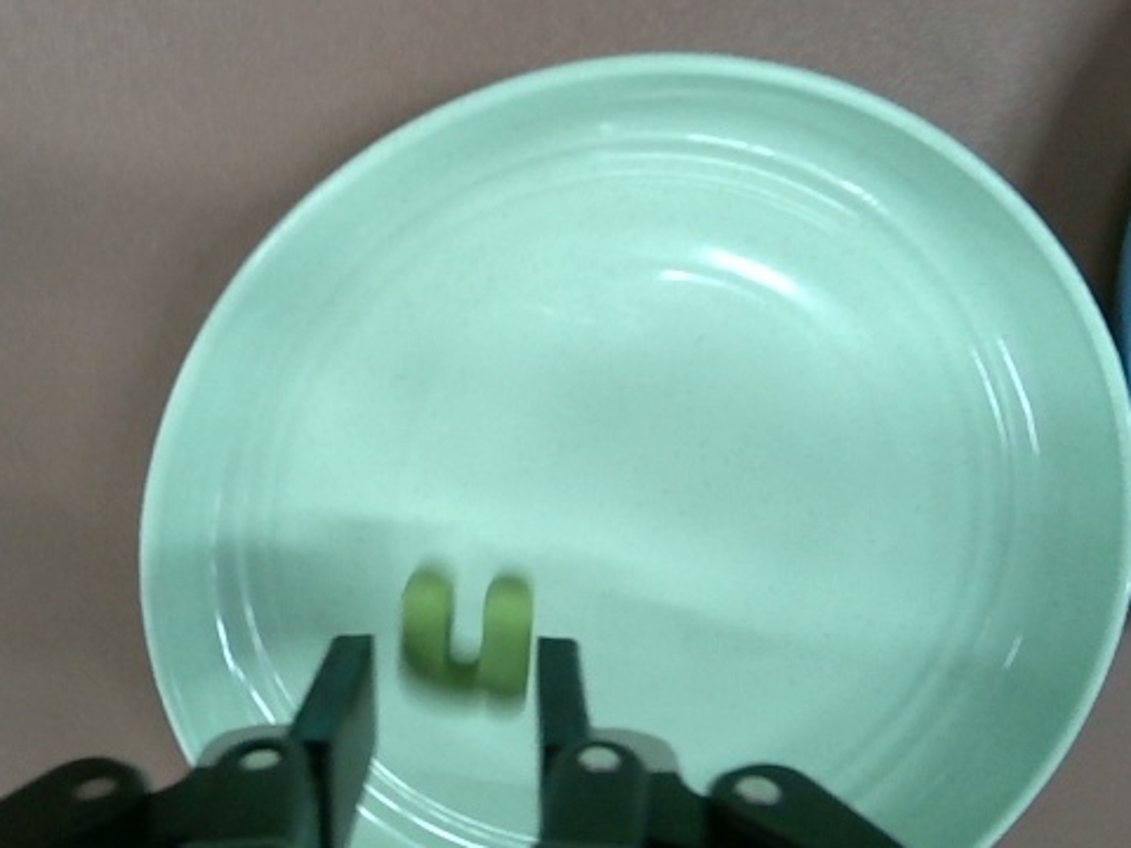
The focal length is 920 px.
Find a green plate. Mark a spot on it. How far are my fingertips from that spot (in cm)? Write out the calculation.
Where the fingertips would meet: pixel (452, 725), depth ≈ 16.4 cm
Green plate: pixel (686, 340), depth ≈ 19.0 cm
Forward = object depth - fingertip depth = 19.0 - 16.4 = 2.6 cm
Right of the fingertips ≈ 4.7 cm
Down from the fingertips ≈ -7.0 cm
Total distance = sqrt(forward^2 + right^2 + down^2) = sqrt(2.6^2 + 4.7^2 + (-7.0)^2) = 8.8 cm
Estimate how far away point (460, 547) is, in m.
0.20
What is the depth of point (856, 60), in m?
0.18
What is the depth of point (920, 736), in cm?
20.7
